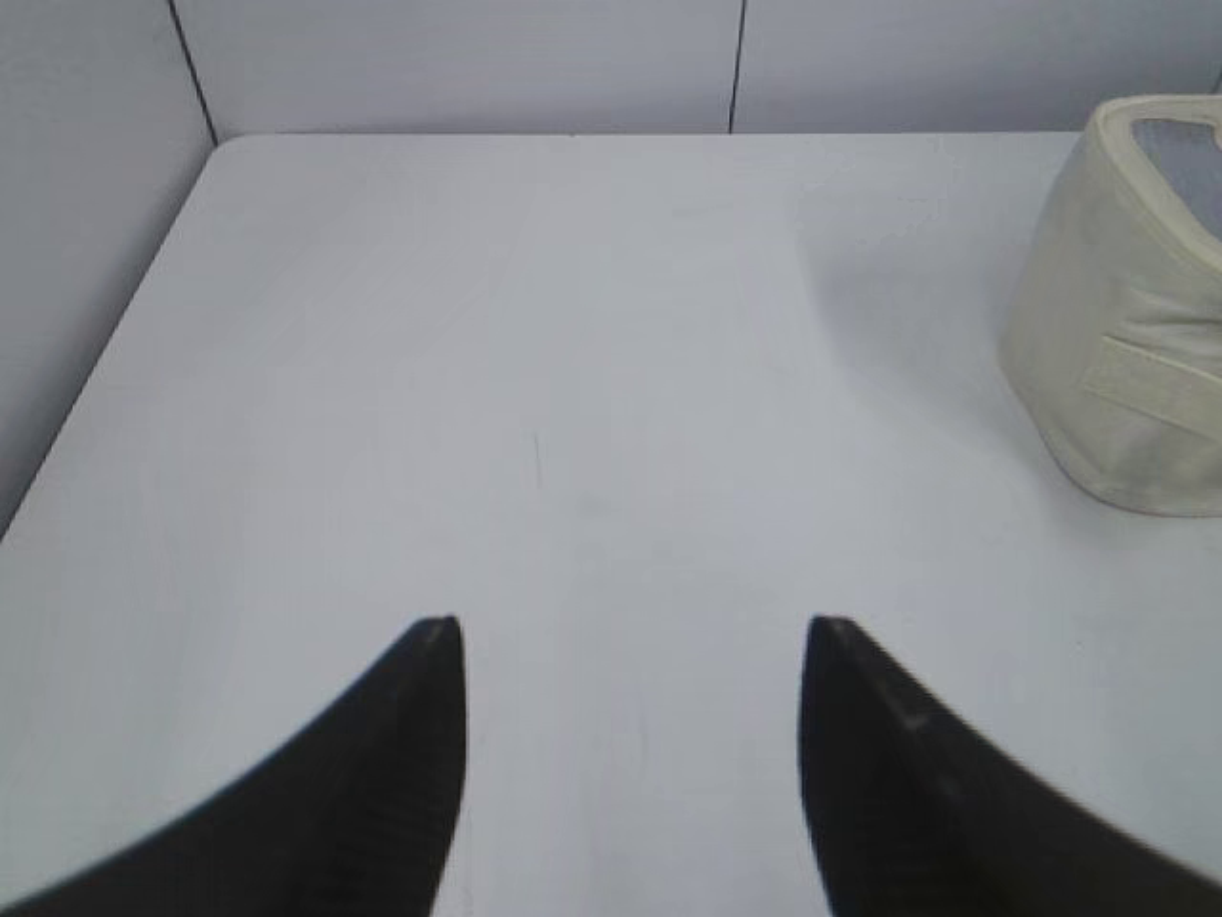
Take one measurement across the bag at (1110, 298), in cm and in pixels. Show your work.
True size ~ 18.5 cm
Opposite edges: (1110, 102), (1110, 505)
Size in pixels = 505 - 102 = 403 px
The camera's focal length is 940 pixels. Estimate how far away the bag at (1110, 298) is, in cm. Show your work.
Distance from the camera = focal length * true size / size in pixels = 940 * 18.5 / 403 = 43.2 cm
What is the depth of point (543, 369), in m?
0.506
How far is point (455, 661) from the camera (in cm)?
11.0
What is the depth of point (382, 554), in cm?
42.0
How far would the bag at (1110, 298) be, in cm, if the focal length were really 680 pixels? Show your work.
Distance from the camera = focal length * true size / size in pixels = 680 * 18.5 / 403 = 31.2 cm
